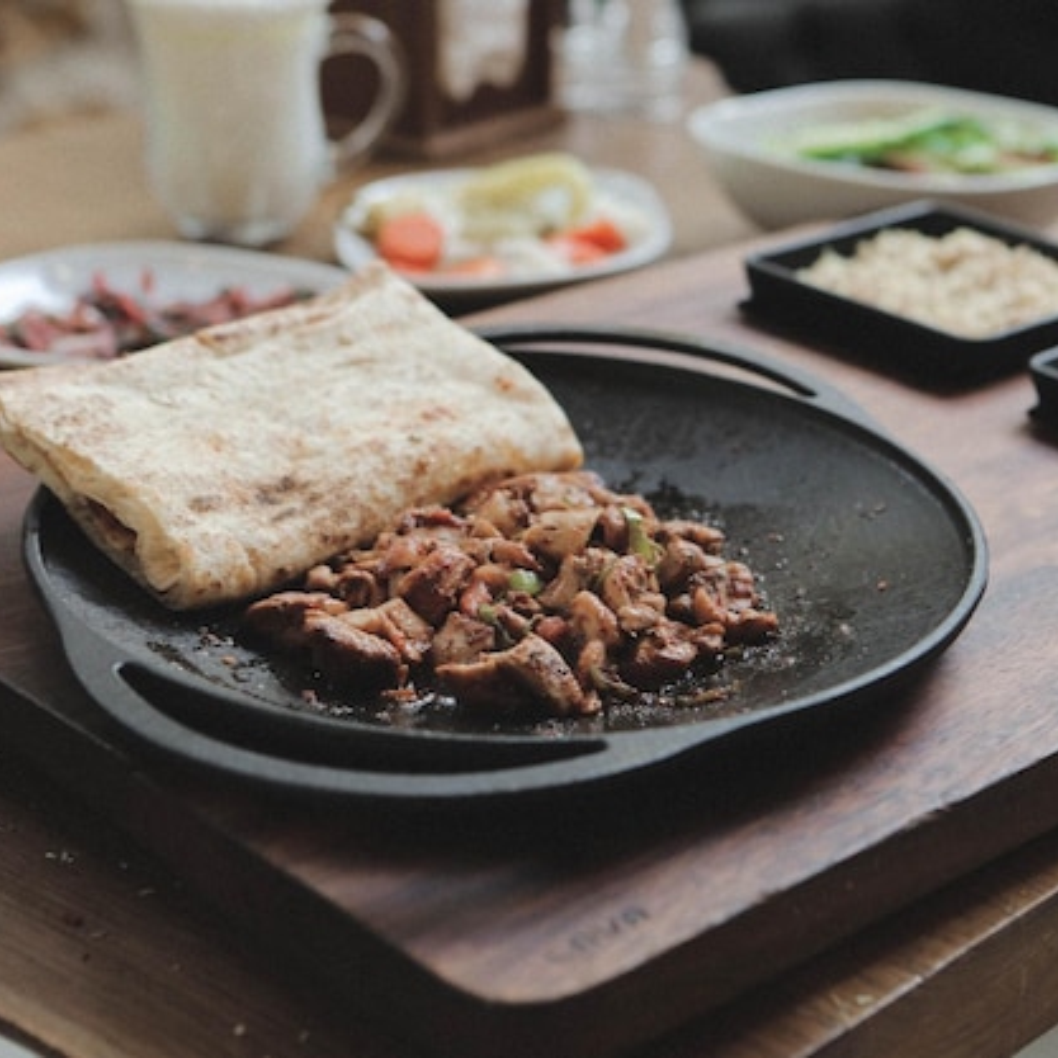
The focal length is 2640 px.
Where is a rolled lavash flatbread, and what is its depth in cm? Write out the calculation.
Position in the image: (270, 435)
Edges: (26, 465), (554, 399)
Apparent size = sqrt((554 - 26)^2 + (465 - 399)^2) = 532 px
True size: about 14.1 cm
Distance = focal length * true size / apparent size = 2640 * 14.1 / 532 = 70.0 cm
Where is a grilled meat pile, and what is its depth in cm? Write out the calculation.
Position in the image: (526, 600)
Edges: (247, 615), (754, 589)
Apparent size = sqrt((754 - 247)^2 + (615 - 589)^2) = 508 px
True size: about 12.7 cm
Distance = focal length * true size / apparent size = 2640 * 12.7 / 508 = 66.0 cm
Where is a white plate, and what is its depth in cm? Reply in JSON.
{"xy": [79, 272], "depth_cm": 88.4}
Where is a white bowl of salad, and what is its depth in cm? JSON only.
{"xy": [896, 153], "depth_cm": 103.1}
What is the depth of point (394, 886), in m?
0.575
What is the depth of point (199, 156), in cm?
95.3
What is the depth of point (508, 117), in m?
1.157
